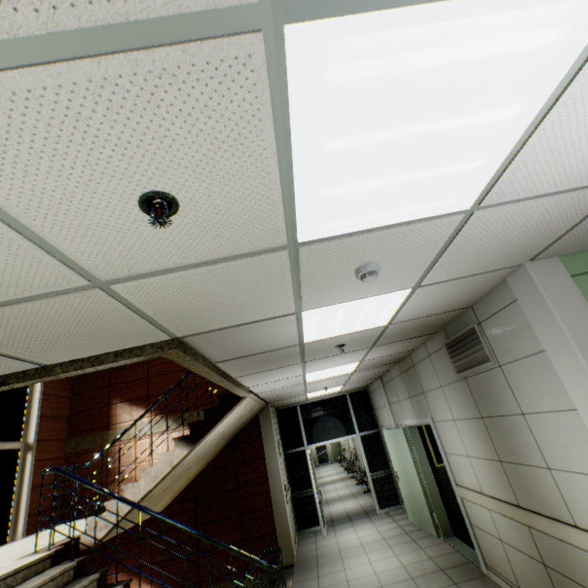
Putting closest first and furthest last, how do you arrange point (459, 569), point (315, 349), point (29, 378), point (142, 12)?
point (142, 12)
point (29, 378)
point (315, 349)
point (459, 569)

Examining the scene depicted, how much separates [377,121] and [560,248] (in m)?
2.37

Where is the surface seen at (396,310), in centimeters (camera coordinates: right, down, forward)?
(103, 16, 311)

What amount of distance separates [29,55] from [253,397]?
5769 millimetres

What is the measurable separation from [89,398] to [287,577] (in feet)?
20.7

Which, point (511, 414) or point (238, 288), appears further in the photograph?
point (511, 414)

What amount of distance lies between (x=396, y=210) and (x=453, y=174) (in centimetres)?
29

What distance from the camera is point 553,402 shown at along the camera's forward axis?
266cm

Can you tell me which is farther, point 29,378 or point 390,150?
point 29,378

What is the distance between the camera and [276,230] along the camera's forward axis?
4.89ft

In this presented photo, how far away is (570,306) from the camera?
244 centimetres

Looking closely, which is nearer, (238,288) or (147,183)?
(147,183)

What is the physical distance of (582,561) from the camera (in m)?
2.71

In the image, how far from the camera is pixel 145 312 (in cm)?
198

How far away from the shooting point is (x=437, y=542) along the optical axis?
593 cm

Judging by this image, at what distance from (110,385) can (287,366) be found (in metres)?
6.34

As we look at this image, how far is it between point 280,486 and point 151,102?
807cm

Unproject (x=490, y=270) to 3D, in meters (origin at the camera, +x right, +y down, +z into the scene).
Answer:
(1.66, -0.20, 2.59)

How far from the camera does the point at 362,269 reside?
200 centimetres

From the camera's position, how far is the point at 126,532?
23.1 ft

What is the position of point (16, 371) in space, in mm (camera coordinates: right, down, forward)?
(-2125, 591, 2437)

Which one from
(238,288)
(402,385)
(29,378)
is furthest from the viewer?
(402,385)

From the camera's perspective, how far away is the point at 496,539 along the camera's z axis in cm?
409
